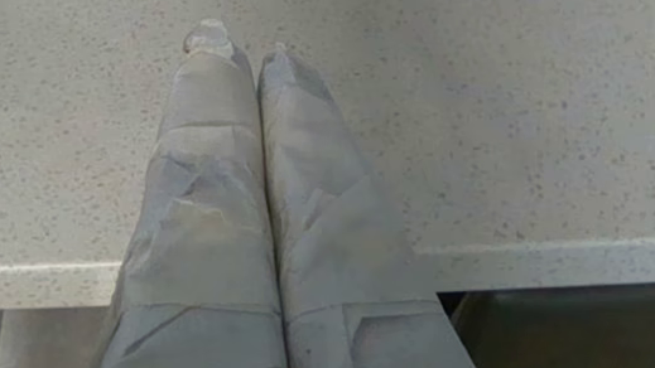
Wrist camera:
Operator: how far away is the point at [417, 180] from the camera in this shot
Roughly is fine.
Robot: The depth is 42 cm.
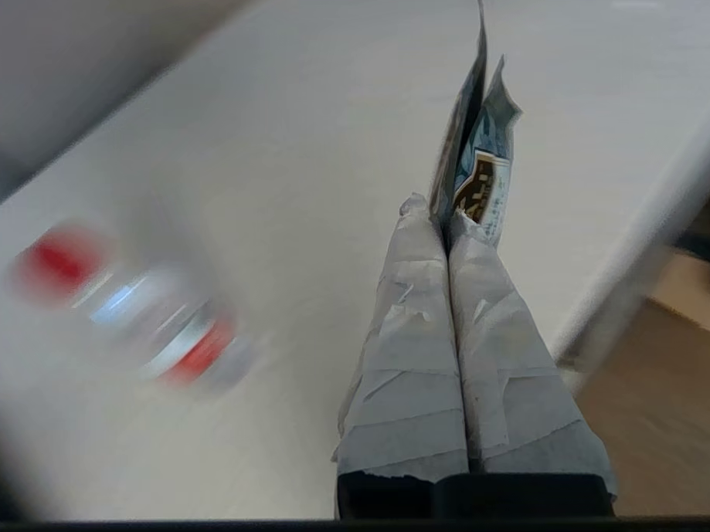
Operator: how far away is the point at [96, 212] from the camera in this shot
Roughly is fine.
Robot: The depth is 56 cm.
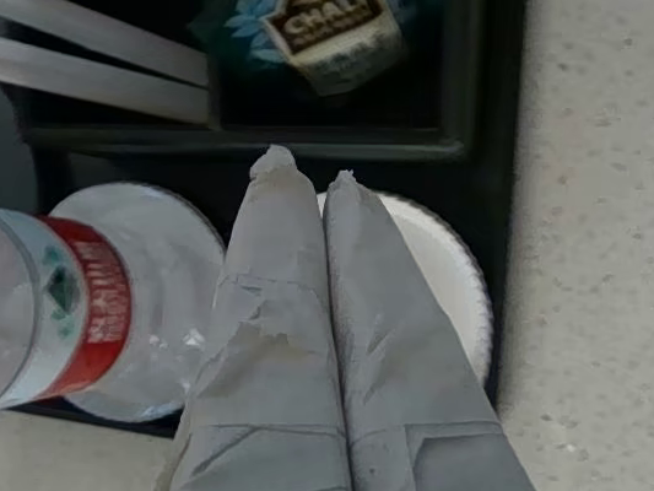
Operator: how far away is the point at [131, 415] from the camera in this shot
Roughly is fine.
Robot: The depth is 31 cm.
